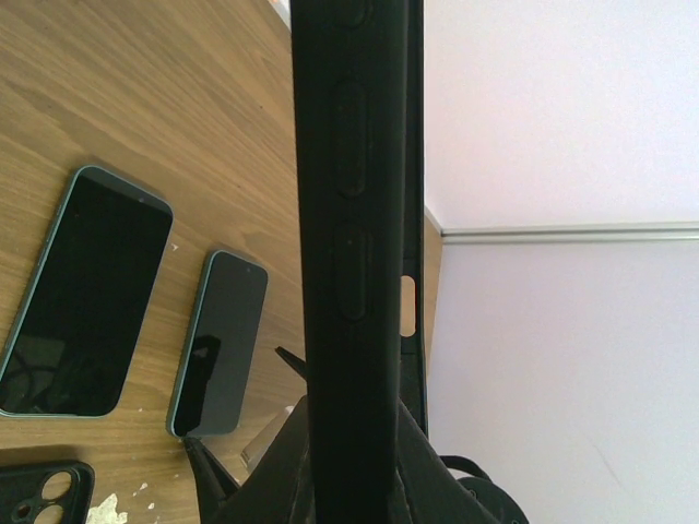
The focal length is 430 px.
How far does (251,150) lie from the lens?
0.390 metres

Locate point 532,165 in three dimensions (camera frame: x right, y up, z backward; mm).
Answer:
(286, 157, -661)

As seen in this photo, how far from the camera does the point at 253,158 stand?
15.46 inches

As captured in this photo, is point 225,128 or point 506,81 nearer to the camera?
point 225,128

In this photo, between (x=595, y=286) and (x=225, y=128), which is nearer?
(x=225, y=128)

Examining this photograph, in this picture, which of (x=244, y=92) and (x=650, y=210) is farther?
(x=650, y=210)

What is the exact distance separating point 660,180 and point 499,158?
243 mm

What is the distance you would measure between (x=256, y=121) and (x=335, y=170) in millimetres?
374

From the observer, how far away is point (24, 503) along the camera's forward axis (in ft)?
0.754

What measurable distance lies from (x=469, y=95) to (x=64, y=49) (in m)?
0.438

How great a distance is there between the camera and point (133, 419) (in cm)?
29.0

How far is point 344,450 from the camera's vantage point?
0.063 meters

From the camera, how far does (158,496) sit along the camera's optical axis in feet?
1.008

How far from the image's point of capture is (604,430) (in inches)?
28.61

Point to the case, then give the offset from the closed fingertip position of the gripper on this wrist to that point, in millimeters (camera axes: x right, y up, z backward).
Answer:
(355, 219), offset (0, 40, 42)

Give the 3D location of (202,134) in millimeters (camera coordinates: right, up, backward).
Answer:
(-116, 105, -340)

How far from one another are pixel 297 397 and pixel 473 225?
0.600 metres

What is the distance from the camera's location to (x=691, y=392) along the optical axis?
2.266 ft
